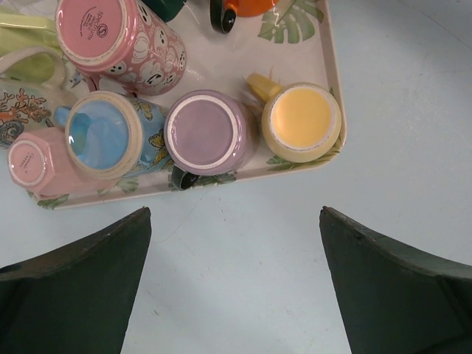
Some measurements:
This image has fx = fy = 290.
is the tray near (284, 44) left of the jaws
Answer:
No.
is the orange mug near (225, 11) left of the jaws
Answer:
Yes.
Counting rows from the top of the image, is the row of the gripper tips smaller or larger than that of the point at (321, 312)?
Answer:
Smaller.
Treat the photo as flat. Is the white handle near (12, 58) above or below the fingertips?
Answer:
Above.
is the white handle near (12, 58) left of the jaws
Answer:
Yes.
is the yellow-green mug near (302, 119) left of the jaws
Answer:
No.
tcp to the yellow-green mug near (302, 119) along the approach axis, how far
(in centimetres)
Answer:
11.1 cm.
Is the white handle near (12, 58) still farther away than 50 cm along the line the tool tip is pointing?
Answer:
No.
